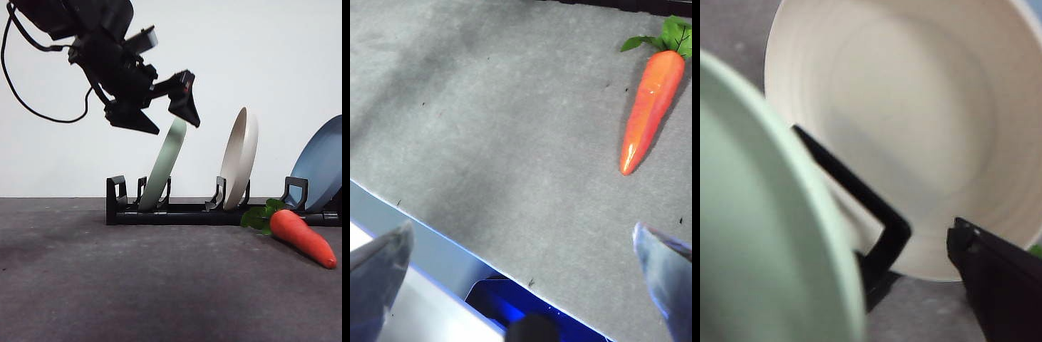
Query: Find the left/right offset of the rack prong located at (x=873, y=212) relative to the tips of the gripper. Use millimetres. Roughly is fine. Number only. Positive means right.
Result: 40
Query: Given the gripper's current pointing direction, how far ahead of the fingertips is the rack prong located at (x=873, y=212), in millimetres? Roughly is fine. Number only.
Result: 122
